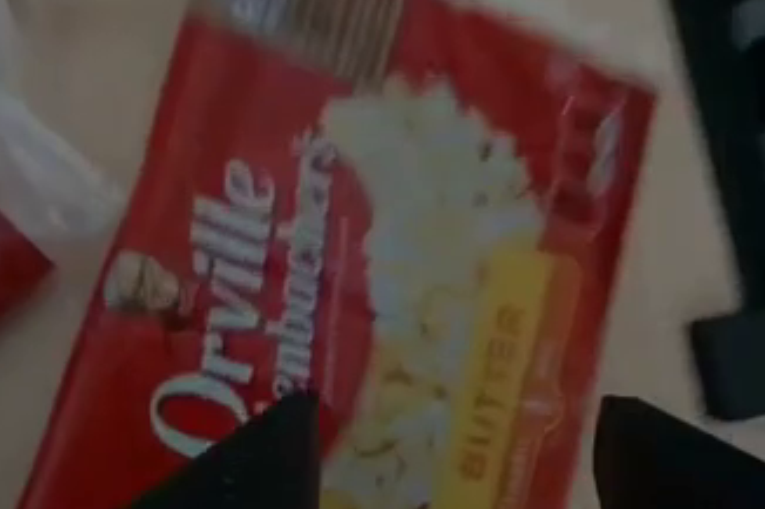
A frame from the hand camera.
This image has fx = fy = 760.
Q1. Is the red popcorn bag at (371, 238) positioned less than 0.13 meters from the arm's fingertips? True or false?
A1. true

